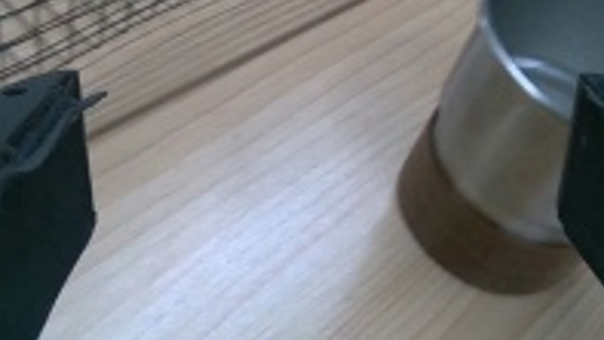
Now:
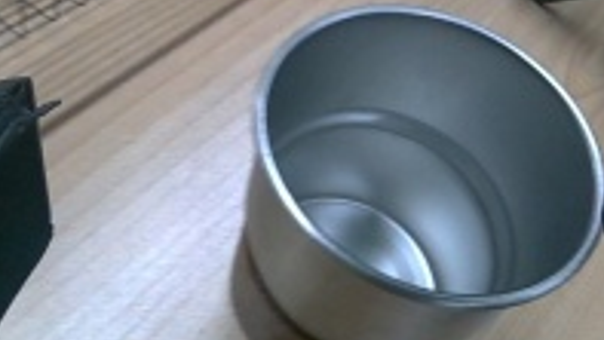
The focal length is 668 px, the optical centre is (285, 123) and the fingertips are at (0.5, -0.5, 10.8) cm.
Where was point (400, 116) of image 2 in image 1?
[556, 64]
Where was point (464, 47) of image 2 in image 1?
out of view
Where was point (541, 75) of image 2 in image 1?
out of view
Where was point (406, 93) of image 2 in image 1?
[566, 41]
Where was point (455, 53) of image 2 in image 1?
out of view
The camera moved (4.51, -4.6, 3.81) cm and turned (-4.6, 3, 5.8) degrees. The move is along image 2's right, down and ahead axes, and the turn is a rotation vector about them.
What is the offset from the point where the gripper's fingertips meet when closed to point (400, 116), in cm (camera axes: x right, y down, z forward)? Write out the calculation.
Same point in image 1: (556, 64)
Lens distortion: small
With the camera's turn undone = (556, 64) rotated by (4.6, -3, -5.8) degrees = (509, -14)
Shift in y = -14 - 116 = -130 px
Pixels from centre = -14 - 123 = -137 px
Depth = (focal length * move down - pixels from centre * move ahead) / shift = (668 * (-4.6) - (-137) * 3.81) / (-130) = (-3072.8 - (-521.97)) / (-130) = -2550.83 / (-130) = 19.6 cm
Right of the camera = (x - centre x) * depth / focal length = (400 - 285) * 19.6 / 668 = 3.4 cm
Down from the camera = (y - centre y) * depth / focal length = (116 - 123) * 19.6 / 668 = -0.2 cm
Offset = (right, down, depth) - fingertips = (3.4, -0.2, 19.6) - (0.5, -0.5, 10.8) = (2.9, 0.3, 8.8) cm
Between the fingers? no
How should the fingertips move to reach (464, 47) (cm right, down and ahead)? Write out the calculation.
Same point in image 1: out of view, so can't triangulate
Depth: about 17.5 cm
Right of the camera = (x - centre x) * depth / focal length = (464 - 285) * 17.5 / 668 = 4.7 cm
Down from the camera = (y - centre y) * depth / focal length = (47 - 123) * 17.5 / 668 = -2.0 cm
Offset = (right, down, depth) - fingertips = (4.7, -2.0, 17.5) - (0.5, -0.5, 10.8) = (4.2, -1.5, 6.7) cm
Between the fingers? no
